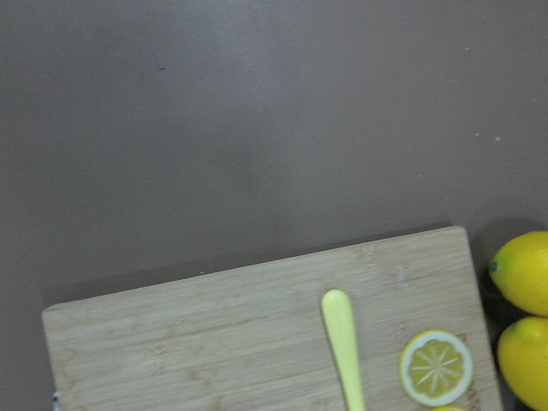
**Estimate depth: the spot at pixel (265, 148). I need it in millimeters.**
325 mm.

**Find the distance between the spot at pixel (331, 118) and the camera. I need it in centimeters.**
33.0 cm.

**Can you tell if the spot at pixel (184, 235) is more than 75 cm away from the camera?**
No.

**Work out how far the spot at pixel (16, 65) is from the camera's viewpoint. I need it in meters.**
0.308 m.

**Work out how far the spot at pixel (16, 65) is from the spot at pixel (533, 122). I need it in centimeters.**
43.2 cm.

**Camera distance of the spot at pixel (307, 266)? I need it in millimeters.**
309 mm.

